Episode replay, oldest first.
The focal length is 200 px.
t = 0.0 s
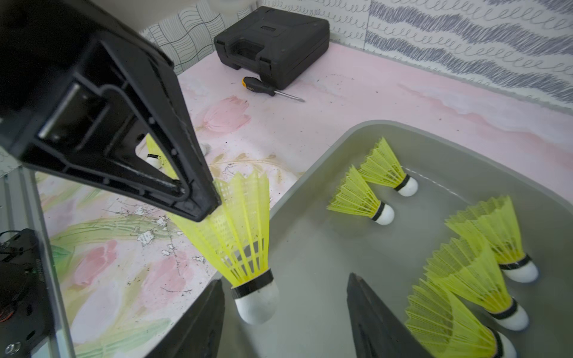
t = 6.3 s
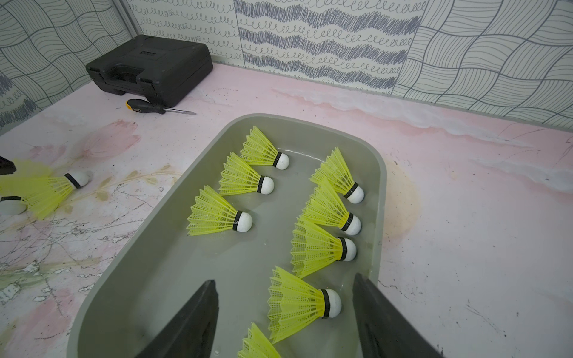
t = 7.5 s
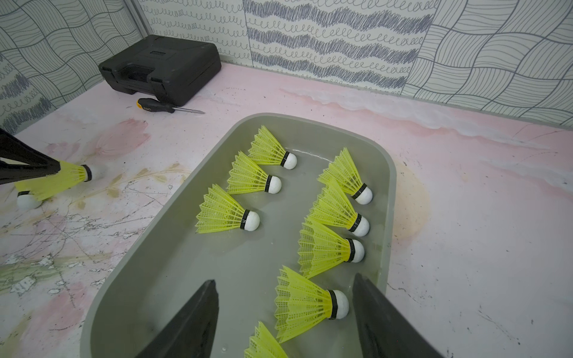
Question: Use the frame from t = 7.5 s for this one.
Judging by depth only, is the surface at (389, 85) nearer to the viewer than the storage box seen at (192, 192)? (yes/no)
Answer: No

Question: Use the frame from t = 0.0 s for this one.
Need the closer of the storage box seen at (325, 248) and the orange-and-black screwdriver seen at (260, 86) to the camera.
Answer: The storage box

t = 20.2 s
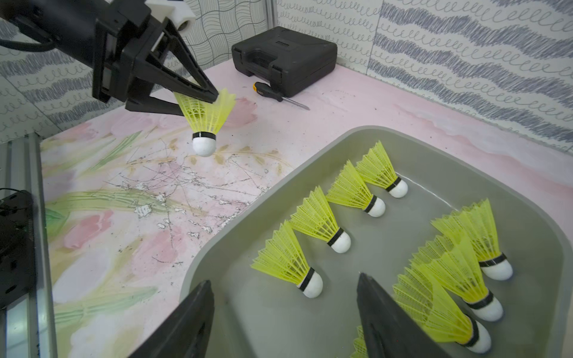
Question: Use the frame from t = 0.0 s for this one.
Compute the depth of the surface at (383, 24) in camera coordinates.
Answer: 447 mm

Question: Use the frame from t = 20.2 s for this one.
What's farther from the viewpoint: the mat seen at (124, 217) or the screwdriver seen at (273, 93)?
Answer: The screwdriver

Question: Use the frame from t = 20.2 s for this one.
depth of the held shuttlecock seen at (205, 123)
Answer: 238 mm

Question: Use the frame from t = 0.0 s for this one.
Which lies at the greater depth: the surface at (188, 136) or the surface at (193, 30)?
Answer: The surface at (193, 30)

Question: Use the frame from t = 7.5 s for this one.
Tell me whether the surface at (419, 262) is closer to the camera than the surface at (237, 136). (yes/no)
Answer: Yes

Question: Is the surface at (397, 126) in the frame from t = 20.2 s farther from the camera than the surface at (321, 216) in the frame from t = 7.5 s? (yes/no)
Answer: Yes

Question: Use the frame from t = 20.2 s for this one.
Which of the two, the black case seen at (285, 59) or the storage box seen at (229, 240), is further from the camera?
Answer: The black case

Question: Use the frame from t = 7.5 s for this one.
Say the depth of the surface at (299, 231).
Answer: 276 mm

